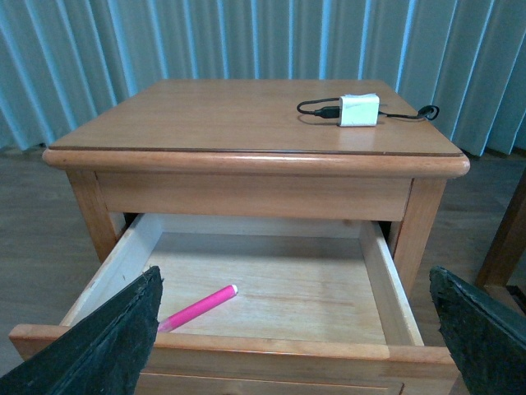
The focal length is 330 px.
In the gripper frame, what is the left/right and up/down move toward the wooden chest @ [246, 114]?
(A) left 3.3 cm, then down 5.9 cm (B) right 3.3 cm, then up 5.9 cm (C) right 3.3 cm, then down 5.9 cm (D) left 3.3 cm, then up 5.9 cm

(A) left 3.3 cm, then down 5.9 cm

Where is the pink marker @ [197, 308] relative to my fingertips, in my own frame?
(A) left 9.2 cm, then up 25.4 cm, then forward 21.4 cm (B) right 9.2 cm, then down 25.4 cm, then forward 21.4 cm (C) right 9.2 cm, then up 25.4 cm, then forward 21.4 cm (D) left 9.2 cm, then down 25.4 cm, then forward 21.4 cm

(D) left 9.2 cm, then down 25.4 cm, then forward 21.4 cm

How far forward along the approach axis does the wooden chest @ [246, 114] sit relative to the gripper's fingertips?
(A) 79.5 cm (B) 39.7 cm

(B) 39.7 cm

